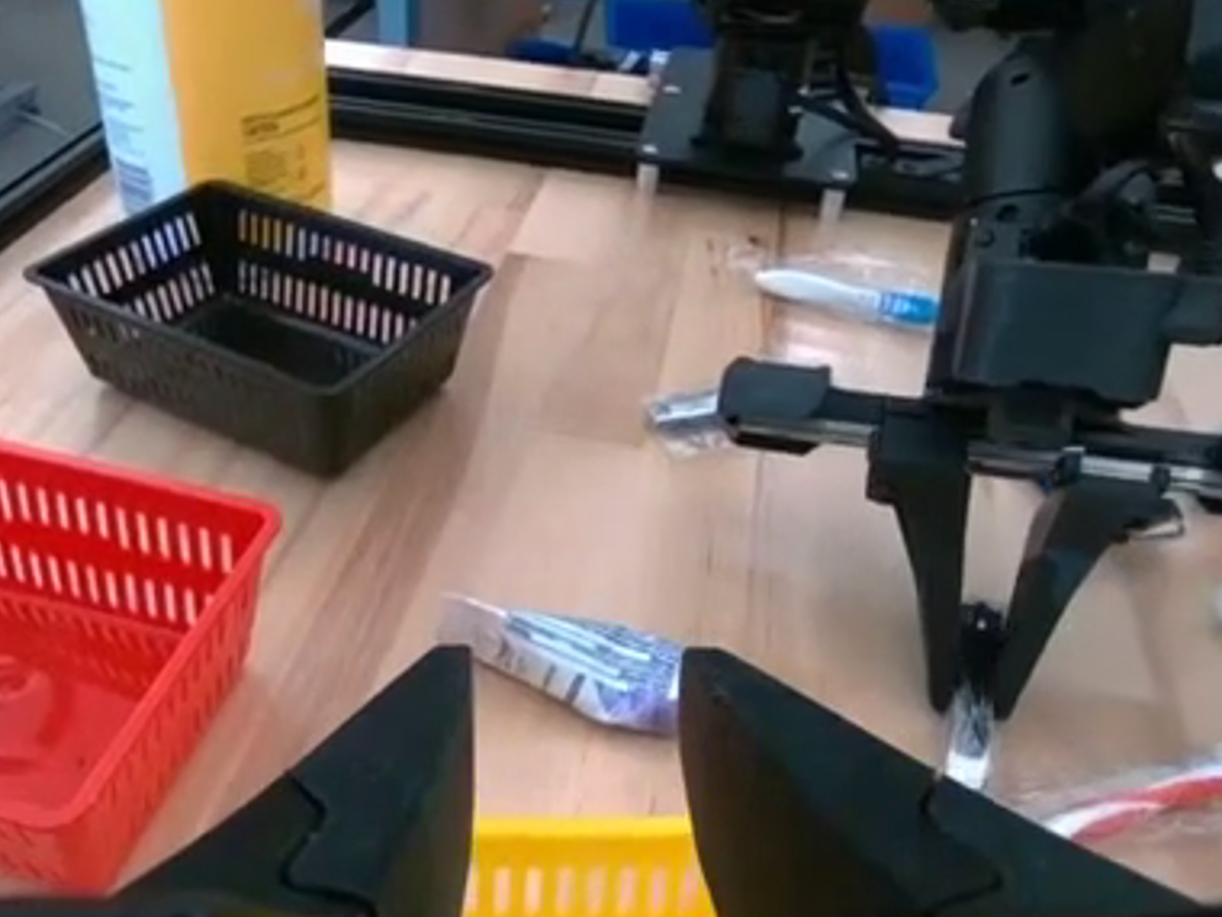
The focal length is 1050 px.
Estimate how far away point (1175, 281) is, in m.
0.27
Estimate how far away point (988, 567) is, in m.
0.38
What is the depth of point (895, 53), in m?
2.94
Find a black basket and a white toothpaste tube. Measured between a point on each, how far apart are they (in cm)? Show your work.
Black basket: pixel (268, 316), depth ≈ 48.3 cm
White toothpaste tube: pixel (596, 667), depth ≈ 31.2 cm
Offset in the image plane ≈ 19.3 cm
Depth offset = 48.3 − 31.2 = 17.1 cm
Total distance = √(offset in the image plane² + depth offset²) = √(19.3² + 17.1²) = 25.8 cm
